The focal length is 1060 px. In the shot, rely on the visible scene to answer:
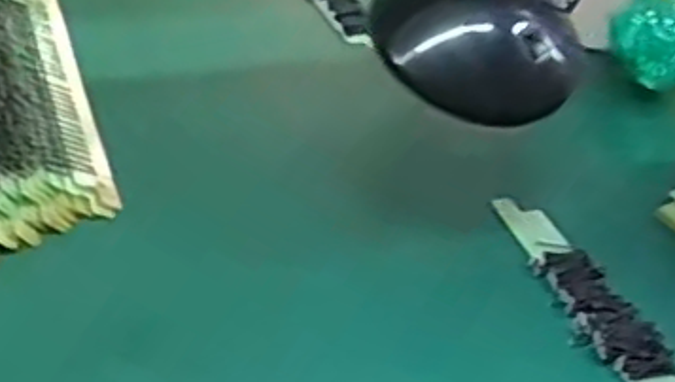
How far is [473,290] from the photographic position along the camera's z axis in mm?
652

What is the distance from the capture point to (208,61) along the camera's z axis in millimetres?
910

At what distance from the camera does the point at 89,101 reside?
769 mm

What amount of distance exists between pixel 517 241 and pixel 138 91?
30.1 centimetres

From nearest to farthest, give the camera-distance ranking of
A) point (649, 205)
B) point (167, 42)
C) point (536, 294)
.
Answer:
point (536, 294)
point (649, 205)
point (167, 42)

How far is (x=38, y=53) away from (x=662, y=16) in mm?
482

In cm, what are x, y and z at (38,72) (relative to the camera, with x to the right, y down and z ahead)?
(-22.2, -8.8, 78.7)

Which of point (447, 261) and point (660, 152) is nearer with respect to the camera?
point (447, 261)

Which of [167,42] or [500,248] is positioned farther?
[167,42]

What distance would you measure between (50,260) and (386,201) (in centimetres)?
22.7

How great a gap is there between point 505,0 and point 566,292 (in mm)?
184

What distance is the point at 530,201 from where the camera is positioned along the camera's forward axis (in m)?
0.717

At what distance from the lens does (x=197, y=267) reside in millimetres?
662

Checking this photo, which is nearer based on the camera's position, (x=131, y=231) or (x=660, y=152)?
(x=131, y=231)

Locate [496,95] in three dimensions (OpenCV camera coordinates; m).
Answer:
(0.095, -0.057, 0.635)

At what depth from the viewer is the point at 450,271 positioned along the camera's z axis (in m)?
0.667

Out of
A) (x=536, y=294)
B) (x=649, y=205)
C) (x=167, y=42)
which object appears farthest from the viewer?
(x=167, y=42)

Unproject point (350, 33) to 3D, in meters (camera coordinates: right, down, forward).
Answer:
(0.011, -0.135, 0.904)

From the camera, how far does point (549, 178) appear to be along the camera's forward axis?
729 millimetres

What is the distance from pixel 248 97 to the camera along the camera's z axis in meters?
0.796

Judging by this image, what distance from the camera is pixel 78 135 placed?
0.729 m

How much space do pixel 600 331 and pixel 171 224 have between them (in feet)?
0.907

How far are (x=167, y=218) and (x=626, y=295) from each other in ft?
0.960
